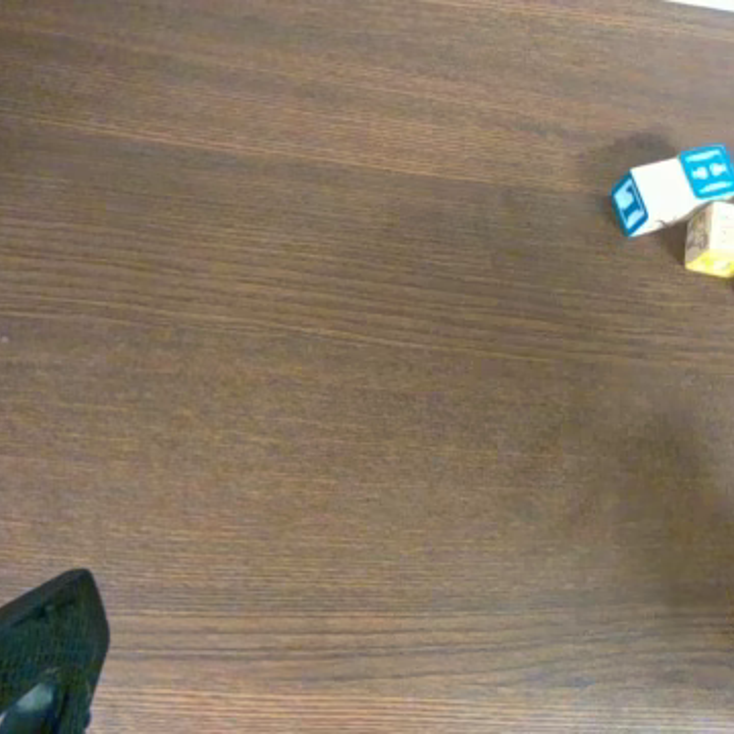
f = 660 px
Question: Measure the gap from the fingertips to the blue-and-white block located at (669, 186). Round it. Say it as you would aloud.
Answer: Thirty-four centimetres

